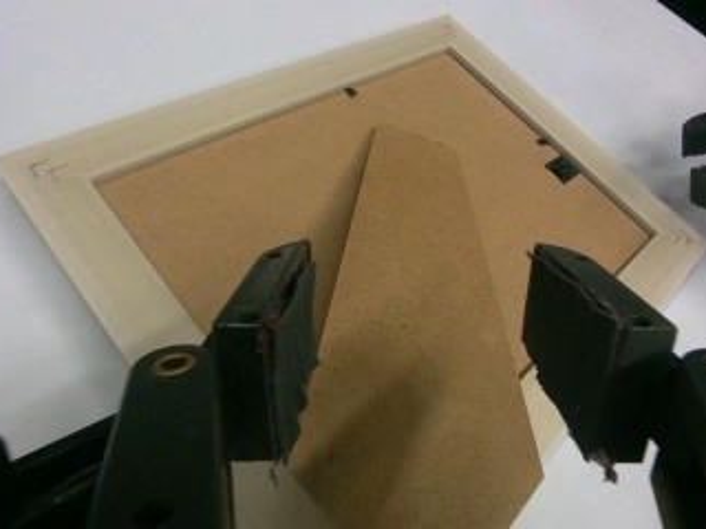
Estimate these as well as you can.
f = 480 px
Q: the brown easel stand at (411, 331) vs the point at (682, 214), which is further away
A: Checking the brown easel stand at (411, 331) against the point at (682, 214), the farther from the camera turns out to be the point at (682, 214).
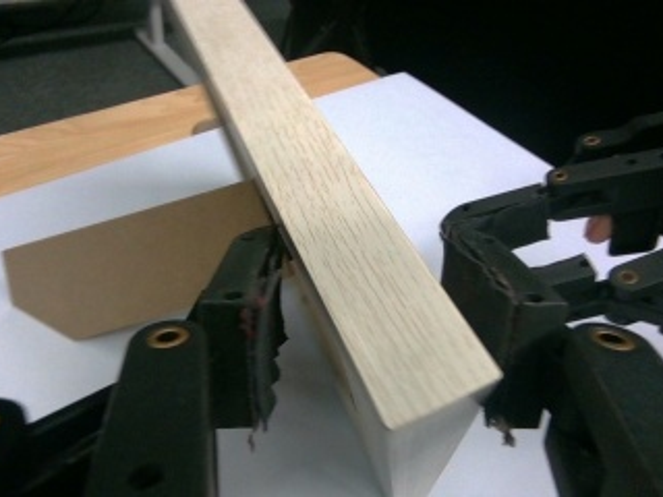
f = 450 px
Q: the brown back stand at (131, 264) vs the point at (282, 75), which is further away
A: Checking the brown back stand at (131, 264) against the point at (282, 75), the farther from the camera turns out to be the brown back stand at (131, 264).
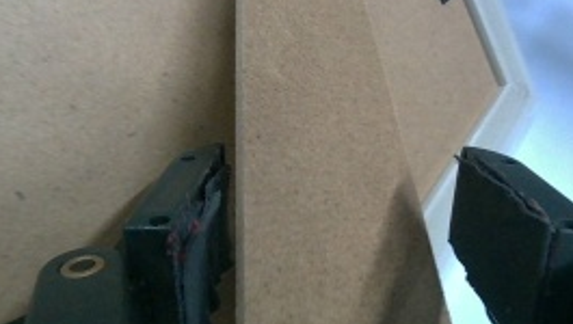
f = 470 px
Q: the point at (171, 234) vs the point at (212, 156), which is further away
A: Checking the point at (171, 234) against the point at (212, 156), the farther from the camera turns out to be the point at (212, 156).
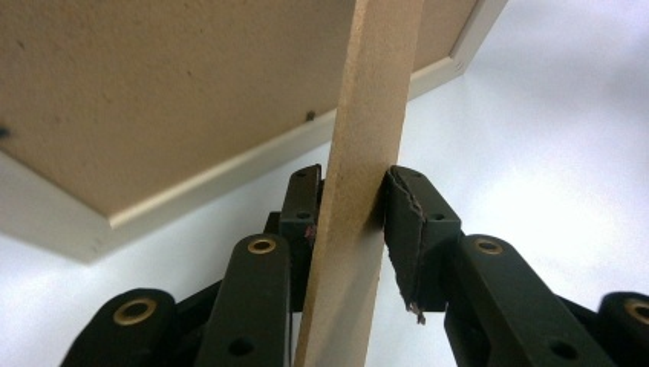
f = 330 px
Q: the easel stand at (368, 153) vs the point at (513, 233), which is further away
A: Checking the easel stand at (368, 153) against the point at (513, 233), the farther from the camera turns out to be the point at (513, 233).
